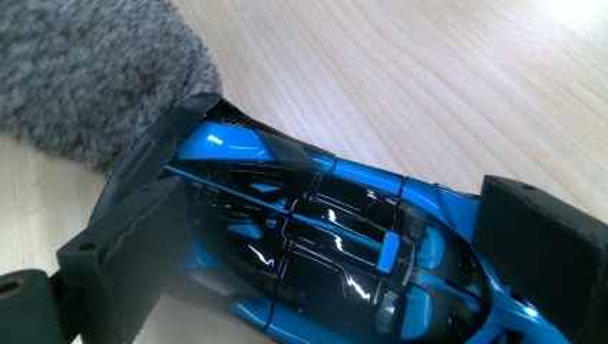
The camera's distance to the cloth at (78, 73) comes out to 118 mm.
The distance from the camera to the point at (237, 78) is 166 mm.
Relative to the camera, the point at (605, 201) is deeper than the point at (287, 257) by 37 mm.
